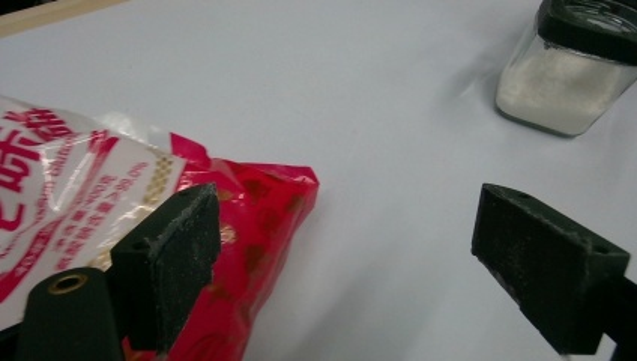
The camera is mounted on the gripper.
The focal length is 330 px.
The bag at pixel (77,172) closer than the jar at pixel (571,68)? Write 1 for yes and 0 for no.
1
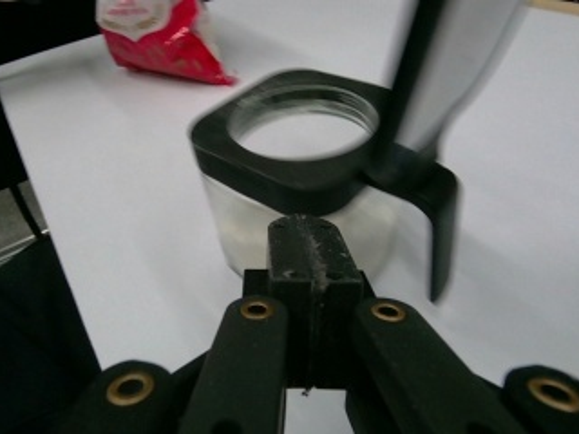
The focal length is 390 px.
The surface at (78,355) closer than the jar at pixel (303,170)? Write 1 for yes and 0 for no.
0
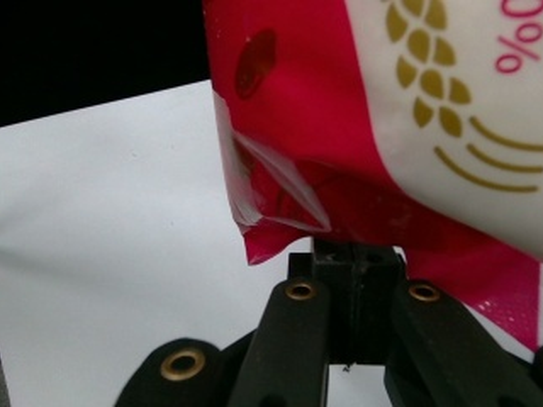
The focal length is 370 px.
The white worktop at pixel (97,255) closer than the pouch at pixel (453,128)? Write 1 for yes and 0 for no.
0
